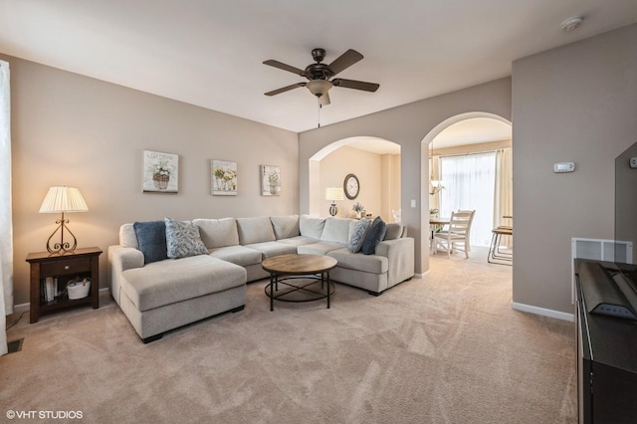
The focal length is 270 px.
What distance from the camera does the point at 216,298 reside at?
2.64 meters

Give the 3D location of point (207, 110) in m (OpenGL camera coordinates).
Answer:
(-1.79, 1.63, -4.32)

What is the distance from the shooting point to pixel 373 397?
1.61 m

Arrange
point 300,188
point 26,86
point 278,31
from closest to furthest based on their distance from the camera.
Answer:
point 278,31 → point 26,86 → point 300,188

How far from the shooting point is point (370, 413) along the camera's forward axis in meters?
1.49

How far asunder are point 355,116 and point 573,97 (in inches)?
114

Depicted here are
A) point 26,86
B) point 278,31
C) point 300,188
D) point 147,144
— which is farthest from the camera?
point 300,188

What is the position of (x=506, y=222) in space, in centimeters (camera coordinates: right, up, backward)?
(453, -25, -645)

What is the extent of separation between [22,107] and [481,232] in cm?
853

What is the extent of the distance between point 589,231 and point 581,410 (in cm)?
223

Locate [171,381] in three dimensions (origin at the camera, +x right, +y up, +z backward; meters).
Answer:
(-0.96, -1.11, -1.75)

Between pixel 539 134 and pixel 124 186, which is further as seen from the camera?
pixel 124 186

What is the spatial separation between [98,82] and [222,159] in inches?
70.5

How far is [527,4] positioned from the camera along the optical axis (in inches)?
79.6

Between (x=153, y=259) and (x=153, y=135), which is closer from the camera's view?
(x=153, y=259)

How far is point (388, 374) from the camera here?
5.96ft

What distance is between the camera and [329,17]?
2.16 meters

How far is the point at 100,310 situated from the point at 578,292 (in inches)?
165

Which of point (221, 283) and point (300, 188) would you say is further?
point (300, 188)

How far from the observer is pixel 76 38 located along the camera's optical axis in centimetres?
245

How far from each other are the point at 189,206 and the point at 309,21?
3.11 metres

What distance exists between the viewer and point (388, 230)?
383 centimetres

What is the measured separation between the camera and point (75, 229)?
10.4 ft
